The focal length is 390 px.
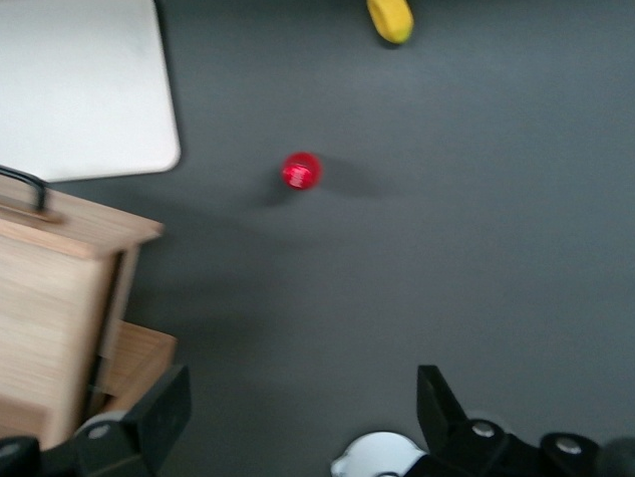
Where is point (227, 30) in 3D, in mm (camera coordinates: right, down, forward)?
(-136, -313, 581)

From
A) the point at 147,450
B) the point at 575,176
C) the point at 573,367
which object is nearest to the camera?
the point at 147,450

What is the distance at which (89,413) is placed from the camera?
0.433 metres

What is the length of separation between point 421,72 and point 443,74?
0.115 feet

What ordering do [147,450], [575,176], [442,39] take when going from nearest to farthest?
[147,450], [442,39], [575,176]

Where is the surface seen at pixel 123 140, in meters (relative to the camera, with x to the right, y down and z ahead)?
(-0.307, -0.156, 0.615)

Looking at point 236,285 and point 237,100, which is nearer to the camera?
point 237,100

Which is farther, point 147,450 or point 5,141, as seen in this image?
point 5,141

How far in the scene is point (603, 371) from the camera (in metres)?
0.717

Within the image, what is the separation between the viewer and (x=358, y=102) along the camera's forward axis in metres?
0.605

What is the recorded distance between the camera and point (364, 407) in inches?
28.68

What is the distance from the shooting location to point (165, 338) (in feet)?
2.231

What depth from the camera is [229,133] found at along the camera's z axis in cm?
61.5

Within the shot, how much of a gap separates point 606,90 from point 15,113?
92.9 centimetres

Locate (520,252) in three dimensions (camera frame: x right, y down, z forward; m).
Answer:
(0.352, 0.024, 0.663)

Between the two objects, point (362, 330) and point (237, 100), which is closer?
point (237, 100)

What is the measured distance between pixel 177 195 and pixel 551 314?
690mm

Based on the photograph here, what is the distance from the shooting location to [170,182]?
632 millimetres

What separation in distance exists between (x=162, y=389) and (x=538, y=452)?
109mm

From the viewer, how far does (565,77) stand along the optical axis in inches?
23.60

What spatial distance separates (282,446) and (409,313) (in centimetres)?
36.1

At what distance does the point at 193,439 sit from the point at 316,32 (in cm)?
75.2

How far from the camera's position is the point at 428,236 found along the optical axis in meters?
0.656
